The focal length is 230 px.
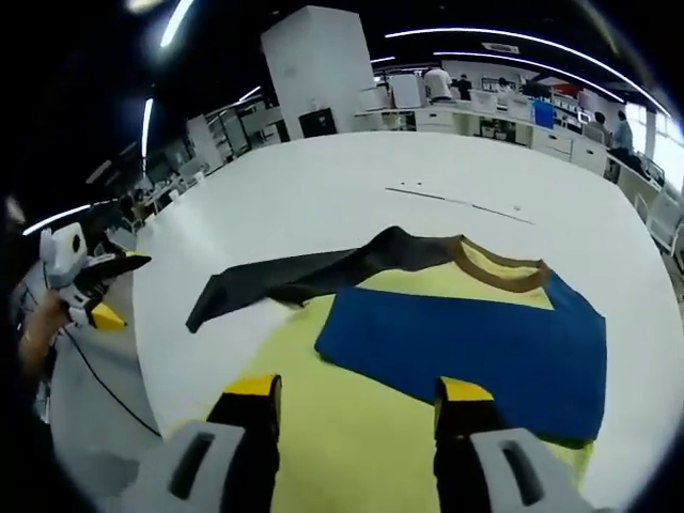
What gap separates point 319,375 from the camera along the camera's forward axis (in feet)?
0.632

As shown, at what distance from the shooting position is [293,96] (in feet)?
7.521

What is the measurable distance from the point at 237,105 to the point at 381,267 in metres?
6.265

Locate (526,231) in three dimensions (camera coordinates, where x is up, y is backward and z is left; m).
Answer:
(0.063, -0.262, -0.262)

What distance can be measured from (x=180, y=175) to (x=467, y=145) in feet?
18.527

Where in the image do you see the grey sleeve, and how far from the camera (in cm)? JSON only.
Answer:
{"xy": [288, 278], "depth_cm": 28.5}

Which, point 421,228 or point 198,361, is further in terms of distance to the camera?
point 421,228

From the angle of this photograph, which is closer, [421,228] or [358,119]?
[421,228]

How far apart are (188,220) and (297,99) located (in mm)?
2713

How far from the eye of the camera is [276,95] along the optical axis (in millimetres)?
2416

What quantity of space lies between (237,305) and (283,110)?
338.8 centimetres

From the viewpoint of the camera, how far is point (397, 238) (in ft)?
0.915

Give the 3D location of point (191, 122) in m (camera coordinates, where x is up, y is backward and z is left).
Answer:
(3.569, -3.372, 3.799)

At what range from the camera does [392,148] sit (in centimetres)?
63.1

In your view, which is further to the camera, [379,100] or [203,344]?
[379,100]

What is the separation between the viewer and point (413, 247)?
0.924ft

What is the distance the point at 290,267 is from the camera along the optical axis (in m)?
0.298

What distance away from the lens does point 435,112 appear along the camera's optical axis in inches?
65.07

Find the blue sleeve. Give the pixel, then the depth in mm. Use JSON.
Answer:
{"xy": [481, 342], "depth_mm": 173}
